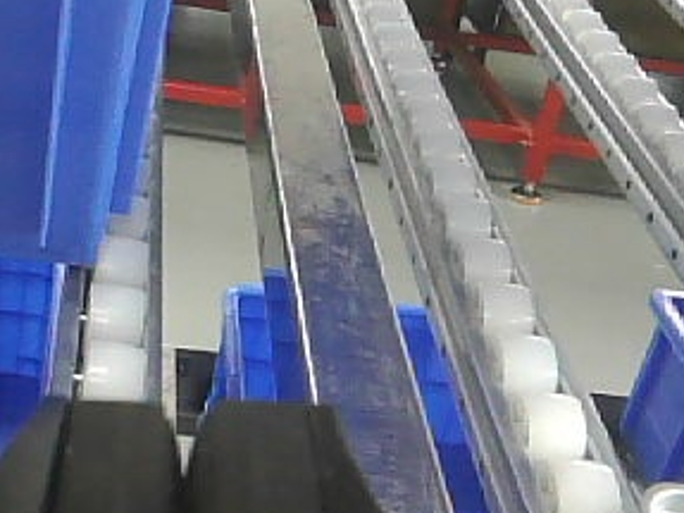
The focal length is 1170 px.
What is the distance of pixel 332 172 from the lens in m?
0.497

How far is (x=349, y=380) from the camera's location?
38.3 cm

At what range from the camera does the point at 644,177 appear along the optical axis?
696 mm

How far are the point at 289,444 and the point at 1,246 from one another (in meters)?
0.347

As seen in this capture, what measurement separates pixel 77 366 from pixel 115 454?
385 mm

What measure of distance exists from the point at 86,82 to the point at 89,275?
11.9 cm

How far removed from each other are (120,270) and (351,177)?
0.352 ft

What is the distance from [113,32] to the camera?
0.389m

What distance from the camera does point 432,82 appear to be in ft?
2.362

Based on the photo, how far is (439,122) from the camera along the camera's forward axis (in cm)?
66.6

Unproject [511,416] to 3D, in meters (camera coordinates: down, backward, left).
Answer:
(0.061, -0.469, -0.064)

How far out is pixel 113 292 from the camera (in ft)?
1.606

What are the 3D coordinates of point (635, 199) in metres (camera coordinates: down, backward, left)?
(-0.034, -0.716, -0.167)

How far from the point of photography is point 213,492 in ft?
0.330

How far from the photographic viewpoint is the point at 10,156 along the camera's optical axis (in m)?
0.409

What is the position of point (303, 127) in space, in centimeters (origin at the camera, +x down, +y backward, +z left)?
(-5.8, -53.2, 1.7)

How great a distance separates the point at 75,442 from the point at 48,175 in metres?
0.318
